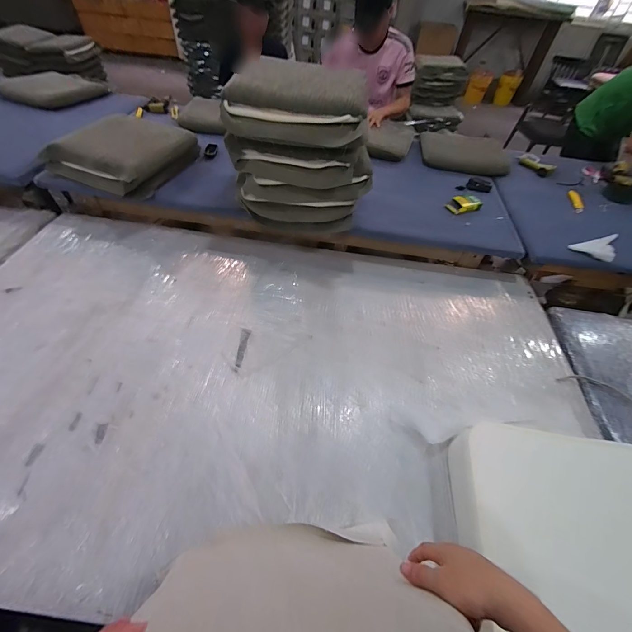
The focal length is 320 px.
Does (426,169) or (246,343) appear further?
(426,169)

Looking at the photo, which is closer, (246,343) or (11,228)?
(246,343)

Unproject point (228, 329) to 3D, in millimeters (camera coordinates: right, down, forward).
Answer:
(-290, 45, 1046)

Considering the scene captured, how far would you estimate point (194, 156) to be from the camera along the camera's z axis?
4.871 ft

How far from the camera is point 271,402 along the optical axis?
0.902 m

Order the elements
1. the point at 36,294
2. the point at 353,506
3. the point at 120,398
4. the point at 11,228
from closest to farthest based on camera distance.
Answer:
the point at 353,506 < the point at 120,398 < the point at 36,294 < the point at 11,228

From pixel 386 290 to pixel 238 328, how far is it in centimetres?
57.3

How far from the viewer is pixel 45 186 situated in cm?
133.1

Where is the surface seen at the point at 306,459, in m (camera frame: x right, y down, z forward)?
(-0.025, 0.366, 0.812)

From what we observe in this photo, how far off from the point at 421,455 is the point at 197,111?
1.875 m

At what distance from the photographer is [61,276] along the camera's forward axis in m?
1.142

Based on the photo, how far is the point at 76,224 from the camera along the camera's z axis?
4.493ft

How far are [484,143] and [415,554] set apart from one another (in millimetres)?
1908

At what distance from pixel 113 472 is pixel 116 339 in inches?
15.83

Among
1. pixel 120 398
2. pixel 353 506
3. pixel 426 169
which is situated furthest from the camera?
pixel 426 169

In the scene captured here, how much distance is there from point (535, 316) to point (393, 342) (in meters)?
0.601

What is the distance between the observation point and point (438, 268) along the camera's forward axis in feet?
4.417

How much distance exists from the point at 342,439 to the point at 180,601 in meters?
0.489

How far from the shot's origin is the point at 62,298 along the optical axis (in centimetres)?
107.2

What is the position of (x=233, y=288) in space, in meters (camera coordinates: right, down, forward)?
(-0.306, -0.103, 1.175)

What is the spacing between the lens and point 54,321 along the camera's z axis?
1016mm

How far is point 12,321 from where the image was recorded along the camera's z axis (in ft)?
3.281

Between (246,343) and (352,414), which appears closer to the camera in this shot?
(352,414)
